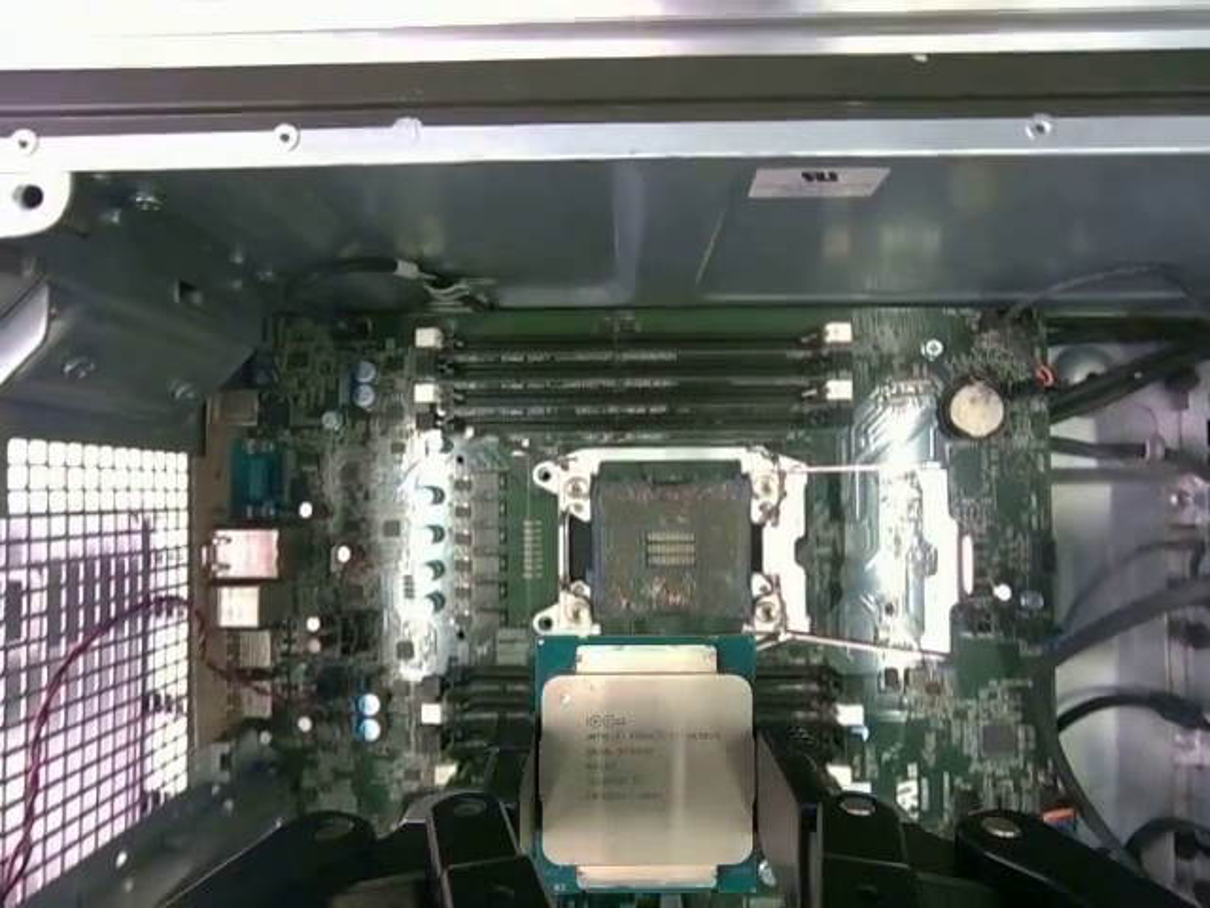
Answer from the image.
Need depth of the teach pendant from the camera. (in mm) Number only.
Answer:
Not in the image
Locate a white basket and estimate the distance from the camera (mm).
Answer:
White basket not visible
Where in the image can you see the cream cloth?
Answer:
Not in the image
